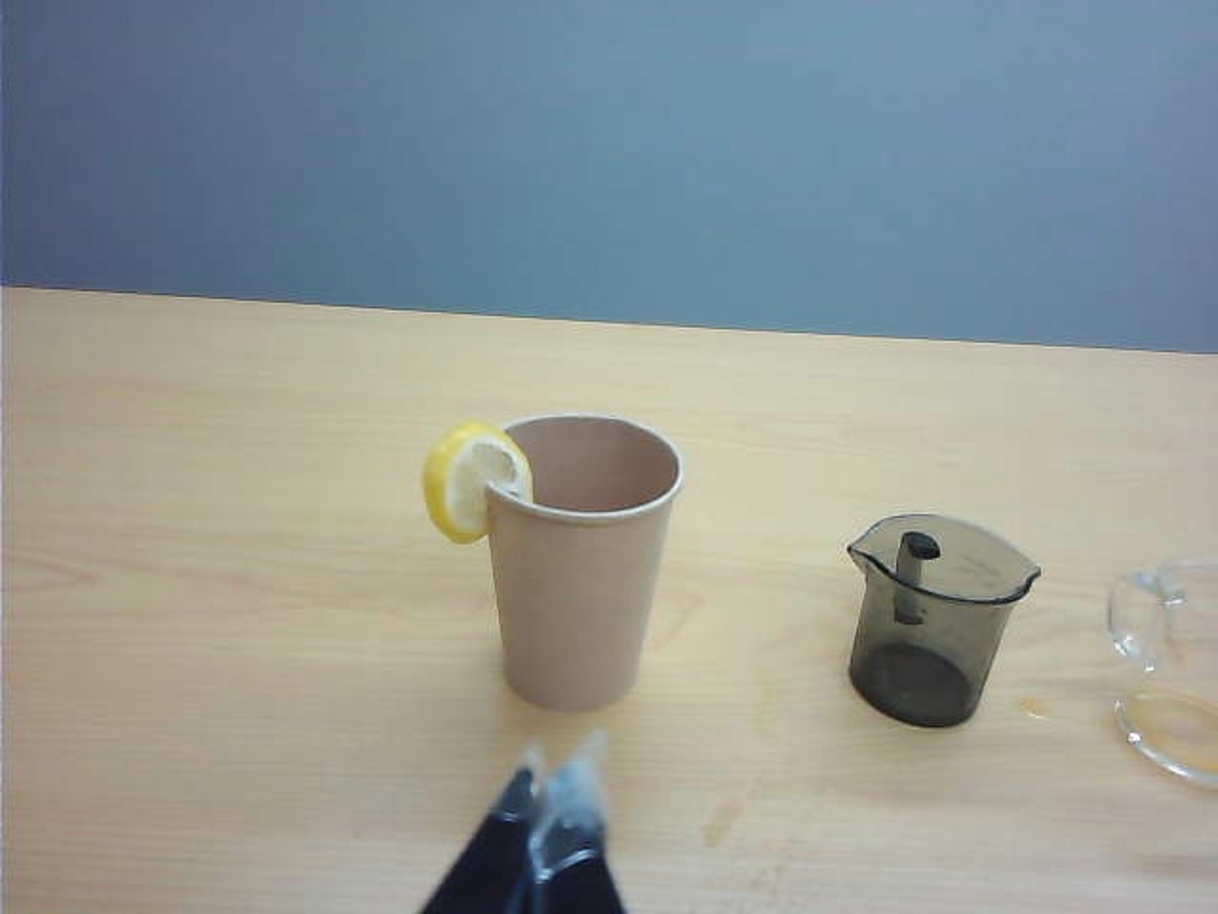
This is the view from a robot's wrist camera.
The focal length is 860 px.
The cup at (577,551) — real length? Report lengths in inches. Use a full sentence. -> Judging from the image, the cup at (577,551) is about 4.3 inches long.
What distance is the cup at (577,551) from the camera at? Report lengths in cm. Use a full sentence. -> Looking through the camera, the cup at (577,551) is about 27.8 centimetres away.
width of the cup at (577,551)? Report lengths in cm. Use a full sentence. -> The cup at (577,551) has a width of 5.9 centimetres.
